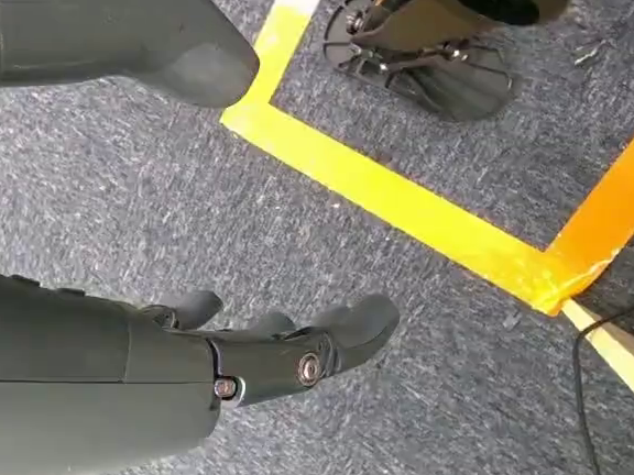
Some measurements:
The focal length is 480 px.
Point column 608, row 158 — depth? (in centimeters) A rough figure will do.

53 centimeters.

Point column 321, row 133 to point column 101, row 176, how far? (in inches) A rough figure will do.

14 inches.

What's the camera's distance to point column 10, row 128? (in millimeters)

764 millimeters.

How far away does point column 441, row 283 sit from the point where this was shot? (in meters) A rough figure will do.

0.58 meters.

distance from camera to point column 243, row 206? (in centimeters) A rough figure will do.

65 centimeters.

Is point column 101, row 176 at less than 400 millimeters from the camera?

No.

